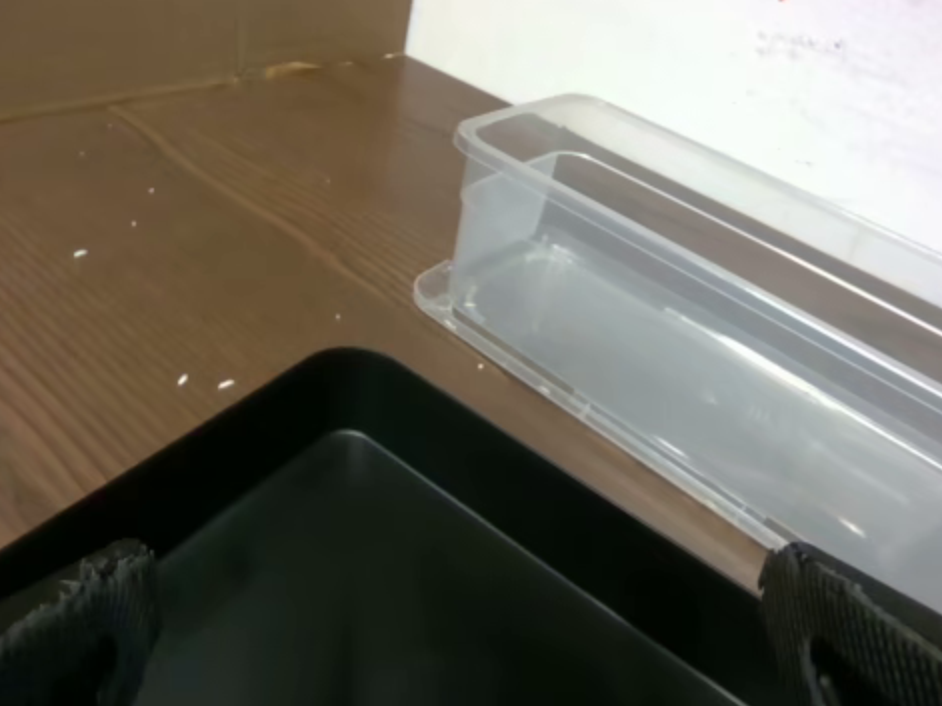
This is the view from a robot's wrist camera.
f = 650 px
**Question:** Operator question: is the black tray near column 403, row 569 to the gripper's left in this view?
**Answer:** Yes.

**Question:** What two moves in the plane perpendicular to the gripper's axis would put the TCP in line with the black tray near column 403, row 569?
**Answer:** 21 mm left; 106 mm down.

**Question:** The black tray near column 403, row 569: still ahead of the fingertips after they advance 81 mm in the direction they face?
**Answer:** Yes.

